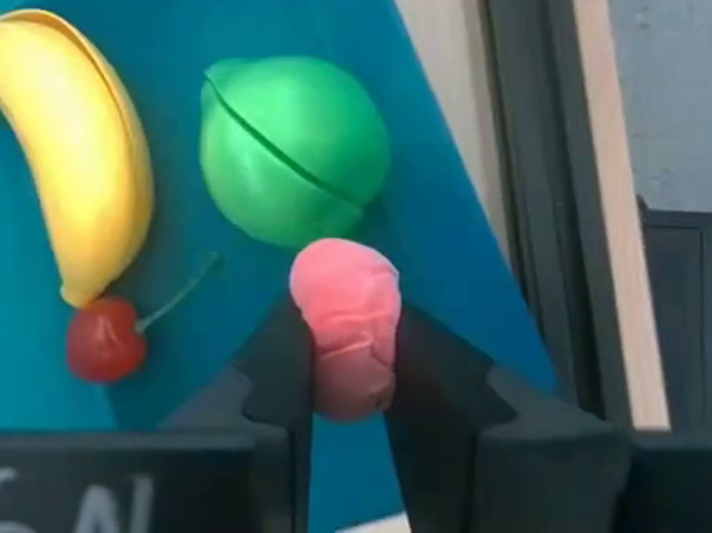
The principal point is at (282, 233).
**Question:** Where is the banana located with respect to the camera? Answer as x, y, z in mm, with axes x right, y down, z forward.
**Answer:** (-62, -39, 151)

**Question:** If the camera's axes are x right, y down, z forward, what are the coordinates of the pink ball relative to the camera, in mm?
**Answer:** (11, 8, 94)

